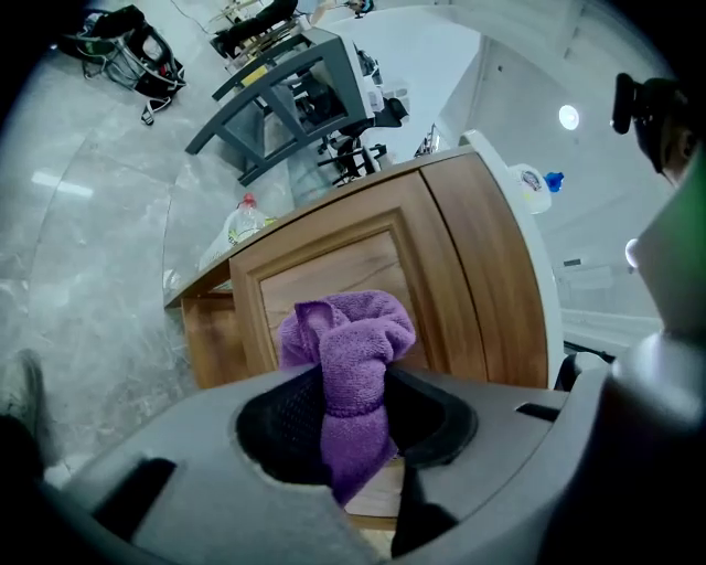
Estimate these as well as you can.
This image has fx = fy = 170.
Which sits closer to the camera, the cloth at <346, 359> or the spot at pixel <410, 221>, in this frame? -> Going with the cloth at <346, 359>.
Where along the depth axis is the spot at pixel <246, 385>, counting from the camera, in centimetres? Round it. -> The depth is 6 cm.
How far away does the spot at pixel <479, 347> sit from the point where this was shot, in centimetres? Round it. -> 12 cm.
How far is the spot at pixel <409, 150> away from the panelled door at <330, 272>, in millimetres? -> Around 5094 mm.
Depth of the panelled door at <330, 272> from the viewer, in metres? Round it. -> Maybe 0.18 m.
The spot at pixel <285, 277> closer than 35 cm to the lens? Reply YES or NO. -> YES
